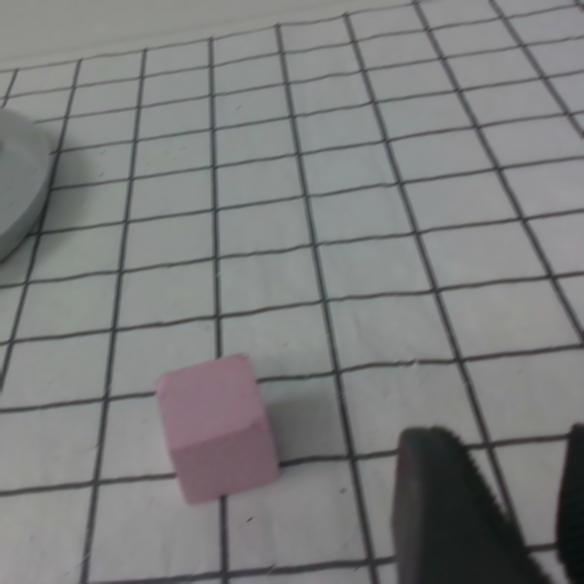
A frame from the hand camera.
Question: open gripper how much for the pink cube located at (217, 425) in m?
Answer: 0.035m

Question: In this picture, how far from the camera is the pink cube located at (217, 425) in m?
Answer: 0.243m

